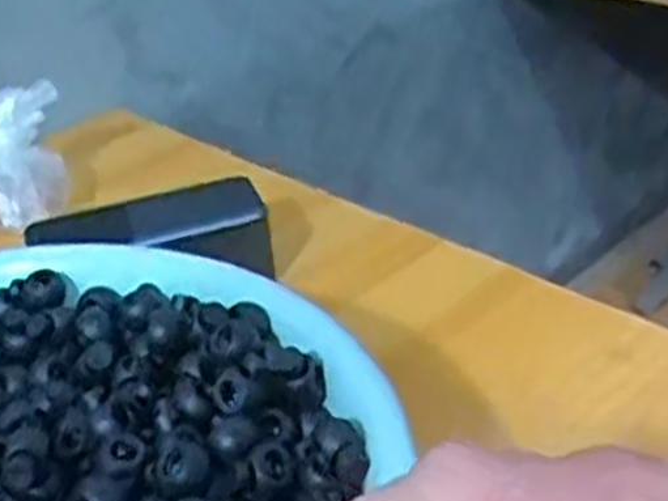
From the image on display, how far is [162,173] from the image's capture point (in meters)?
0.644

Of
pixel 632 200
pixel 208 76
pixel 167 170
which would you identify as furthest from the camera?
pixel 632 200

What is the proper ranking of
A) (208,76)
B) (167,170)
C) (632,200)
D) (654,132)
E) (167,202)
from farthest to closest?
(632,200) > (654,132) > (208,76) > (167,170) > (167,202)

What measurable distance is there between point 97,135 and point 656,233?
0.718m

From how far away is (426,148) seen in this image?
3.471 ft

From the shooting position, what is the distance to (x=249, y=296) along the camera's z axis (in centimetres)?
38.1

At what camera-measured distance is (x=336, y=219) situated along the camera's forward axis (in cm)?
57.8

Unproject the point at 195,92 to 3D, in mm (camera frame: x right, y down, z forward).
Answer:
(-104, -118, 758)

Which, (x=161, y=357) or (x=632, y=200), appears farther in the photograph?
(x=632, y=200)

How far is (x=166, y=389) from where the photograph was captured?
364mm

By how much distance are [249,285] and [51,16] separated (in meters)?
0.404

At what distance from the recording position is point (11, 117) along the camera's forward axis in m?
0.598

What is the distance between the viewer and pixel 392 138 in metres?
1.049

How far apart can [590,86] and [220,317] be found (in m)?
0.675

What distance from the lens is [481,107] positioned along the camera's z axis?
1011 mm

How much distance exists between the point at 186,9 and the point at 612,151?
1.679ft

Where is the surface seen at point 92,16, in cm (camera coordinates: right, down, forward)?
(-17.2, -16.6, 71.5)

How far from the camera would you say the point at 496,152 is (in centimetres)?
106.9

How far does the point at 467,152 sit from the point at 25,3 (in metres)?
0.517

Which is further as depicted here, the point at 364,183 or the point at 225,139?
the point at 364,183

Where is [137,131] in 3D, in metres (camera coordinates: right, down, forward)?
(-0.131, -0.080, 0.678)

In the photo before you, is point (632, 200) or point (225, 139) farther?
point (632, 200)

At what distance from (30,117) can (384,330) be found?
0.258 metres
